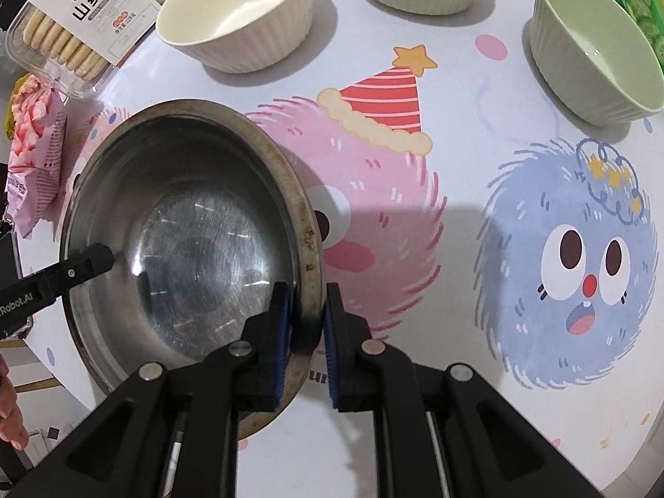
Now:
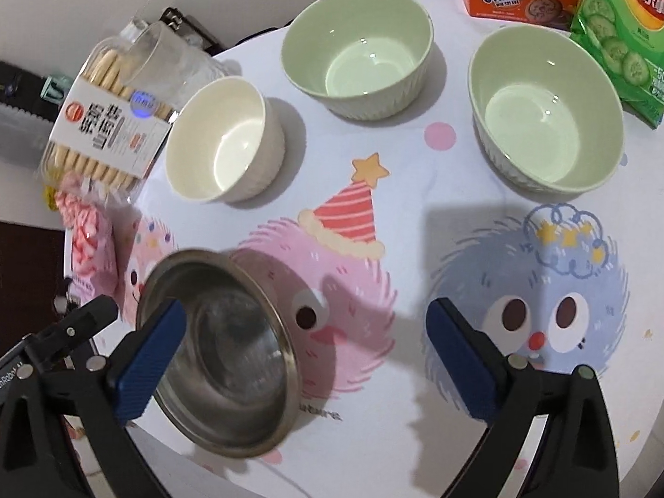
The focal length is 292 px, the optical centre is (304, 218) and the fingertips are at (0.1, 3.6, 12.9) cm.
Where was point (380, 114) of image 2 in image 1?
[429, 10]
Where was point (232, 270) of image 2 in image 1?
[239, 125]
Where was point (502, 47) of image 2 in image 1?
out of view
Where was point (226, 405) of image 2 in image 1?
[171, 356]
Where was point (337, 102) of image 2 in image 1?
out of view
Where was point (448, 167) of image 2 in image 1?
[501, 76]
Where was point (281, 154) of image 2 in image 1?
[303, 33]
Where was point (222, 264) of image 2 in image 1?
[224, 117]
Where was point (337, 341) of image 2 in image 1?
[357, 264]
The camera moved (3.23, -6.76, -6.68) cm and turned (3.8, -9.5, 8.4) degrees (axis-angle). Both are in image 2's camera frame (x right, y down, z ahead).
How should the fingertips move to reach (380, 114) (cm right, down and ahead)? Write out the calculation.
In image 1: (429, 10)
Lens distortion: too large to triangulate
Depth by eye ~ 20.7 cm
Right of the camera ~ 5.8 cm
Down from the camera ~ -7.9 cm
Offset = (right, down, depth) - fingertips = (5.8, -7.9, 20.7) - (0.1, 3.6, 12.9) = (5.7, -11.5, 7.8) cm
Between the fingers? no
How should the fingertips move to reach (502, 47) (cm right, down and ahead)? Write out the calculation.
In image 1: out of view, so can't triangulate
Depth by eye ~ 13.7 cm
Right of the camera ~ 13.4 cm
Down from the camera ~ -11.6 cm
Offset = (right, down, depth) - fingertips = (13.4, -11.6, 13.7) - (0.1, 3.6, 12.9) = (13.3, -15.2, 0.8) cm
Between the fingers? no
